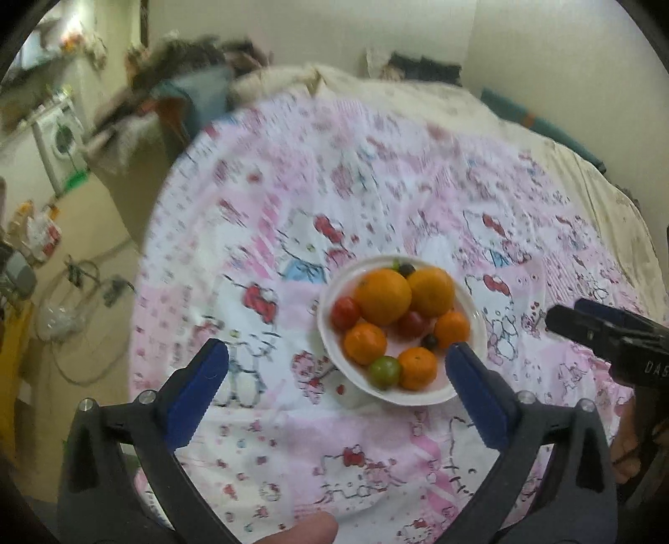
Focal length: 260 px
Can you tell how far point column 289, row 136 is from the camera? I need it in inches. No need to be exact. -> It's roughly 20 in from the lens.
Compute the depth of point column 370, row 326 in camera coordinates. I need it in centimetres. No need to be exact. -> About 25 cm from the camera.
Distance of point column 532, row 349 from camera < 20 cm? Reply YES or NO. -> NO
